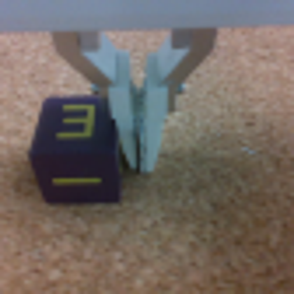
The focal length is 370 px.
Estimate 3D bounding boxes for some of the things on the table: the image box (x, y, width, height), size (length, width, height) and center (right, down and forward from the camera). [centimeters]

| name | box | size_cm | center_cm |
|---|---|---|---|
| dark purple cube | [28, 94, 91, 109] | [3.9, 3.7, 3.1] | [-3.2, 0.1, 17.2] |

